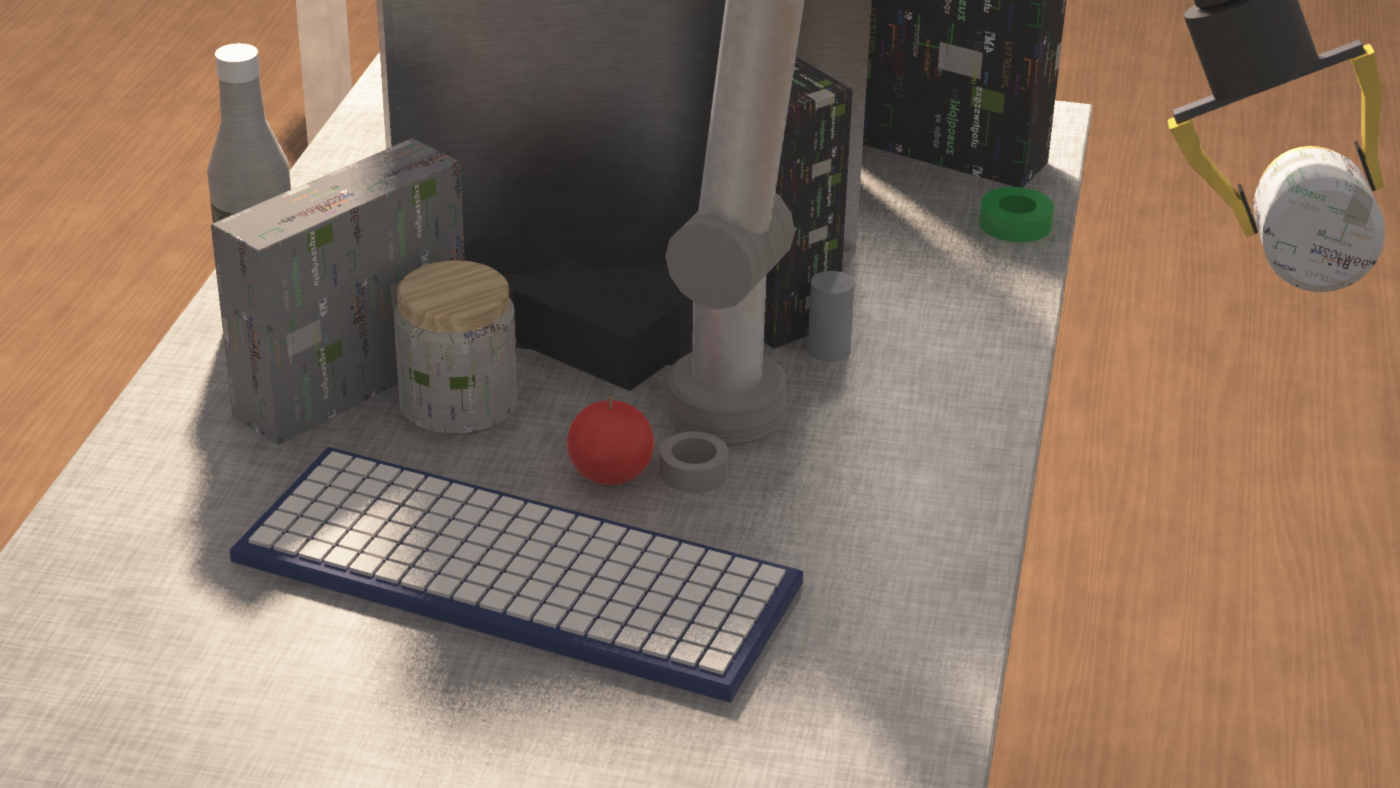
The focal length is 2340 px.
Order the jar located at <1318, 219> and the cylinder located at <830, 316> by distance to the camera: which is closest? Use a full sentence.
Answer:
In this photo, of the jar located at <1318, 219> and the cylinder located at <830, 316>, the one closer to the camera is the jar.
am i right that point <175, 779> is further from camera than point <737, 418>
Answer:
No
need distance the jar located at <1318, 219> to point <1192, 57>
Use a full sentence.
Answer:
The jar located at <1318, 219> and point <1192, 57> are 2.54 m apart.
the depth at point <278, 522>? Use a full sentence.
Answer:
The estimated depth of point <278, 522> from the camera is 1.57 m.
farther from camera: point <1192, 57> than point <620, 294>?
Answer:
Yes
What's the camera depth reading for point <600, 162>? Use a full sentence.
Answer:
The photo places point <600, 162> at a depth of 1.83 m.
How much is the distance from the cylinder located at <830, 316> to point <620, 294>? Use a full sentence.
Answer:
Point <620, 294> lies at a distance from the cylinder located at <830, 316> of about 0.16 m.
Tell me the distance from the camera to point <231, 164>. Use a full sentence.
Answer:
Point <231, 164> is at a depth of 1.70 m.
